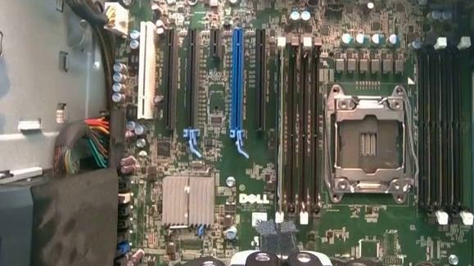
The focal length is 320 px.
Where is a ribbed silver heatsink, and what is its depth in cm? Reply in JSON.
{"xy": [187, 200], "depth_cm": 28.2}
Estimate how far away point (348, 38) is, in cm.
28.2
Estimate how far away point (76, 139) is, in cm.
23.1
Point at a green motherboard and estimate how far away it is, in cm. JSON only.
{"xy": [246, 177], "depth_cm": 28.7}
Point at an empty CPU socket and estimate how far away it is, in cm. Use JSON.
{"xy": [367, 143], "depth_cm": 28.3}
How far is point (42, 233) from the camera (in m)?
0.182
